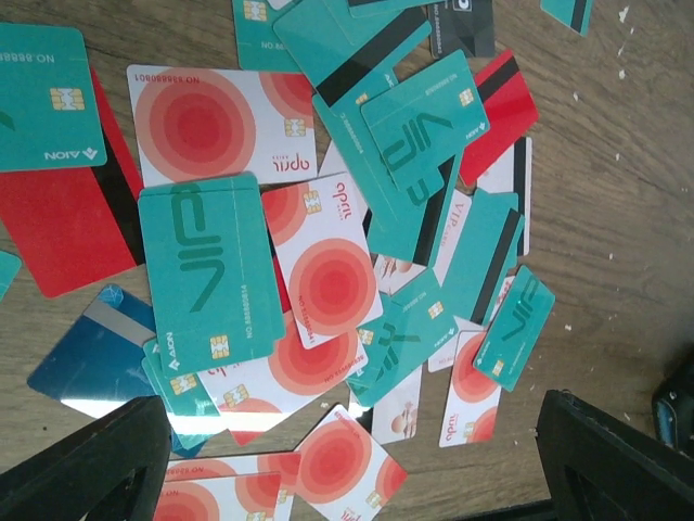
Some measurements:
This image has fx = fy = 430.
What's the distance between the gripper's fingertips and the dark grey VIP-printed card near (x=461, y=22)?
a: 26 centimetres
b: 36 centimetres
a
Ignoring left-right and up-down, how far ahead of the fingers along the gripper's pointing direction is the white-and-red card near (x=315, y=219)?
a: 15 centimetres
b: 31 centimetres
c: 64 centimetres
a
how far forward must the claw go to be level with the teal card near (x=49, y=114)
a: 5 centimetres
b: 2 centimetres
c: 11 centimetres
c
What's the distance from the claw tips to the red circle near (x=336, y=450)?
a: 30 centimetres
b: 49 centimetres
c: 11 centimetres
d: 18 centimetres
d
Which horizontal and vertical shift centers the end effector on the teal card near (x=49, y=114)?
a: left by 12 centimetres / up by 6 centimetres
b: left by 12 centimetres / down by 6 centimetres
c: right by 12 centimetres / up by 6 centimetres
d: right by 12 centimetres / down by 6 centimetres
a
does the tool need to go right to center on the white-and-red card near (x=315, y=219)
a: Yes
b: No
b
